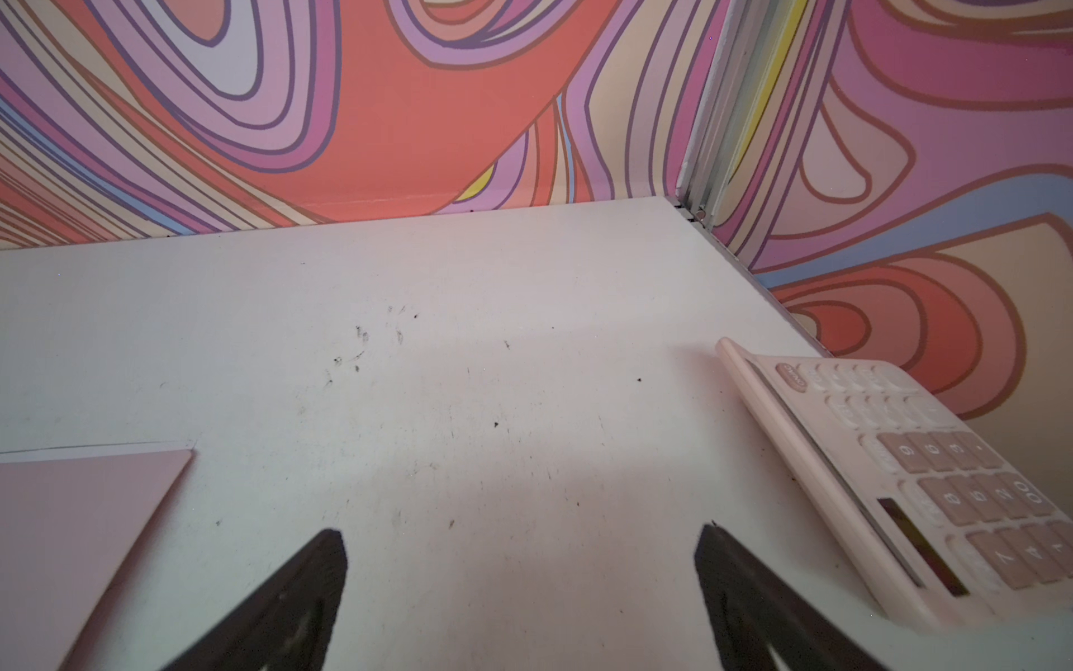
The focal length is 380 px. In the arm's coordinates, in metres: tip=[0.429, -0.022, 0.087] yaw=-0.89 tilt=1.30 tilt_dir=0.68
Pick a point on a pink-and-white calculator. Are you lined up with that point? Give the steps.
Pink-and-white calculator: pixel (929, 476)
Spot straight below the gripper: (513, 630)
Gap right in the picture: about 0.183 m
Gap up in the picture: about 0.046 m
Picture right, in the arm's axes = (cos(yaw), sin(yaw)) = (cos(-0.89), sin(-0.89)) = (0.629, -0.777)
Picture up, in the arm's axes = (-sin(yaw), cos(yaw)) = (0.777, 0.629)
Move = gap right * picture right + gap up * picture up = 0.183 * (0.629, -0.777) + 0.046 * (0.777, 0.629) = (0.151, -0.113) m
Goal = tip + move = (0.429, -0.022) + (0.151, -0.113) = (0.580, -0.135) m
Length of the move = sqrt(0.151^2 + (-0.113)^2) = 0.189 m
Lined up (within 0.02 m)? 0.189 >= 0.02, so no
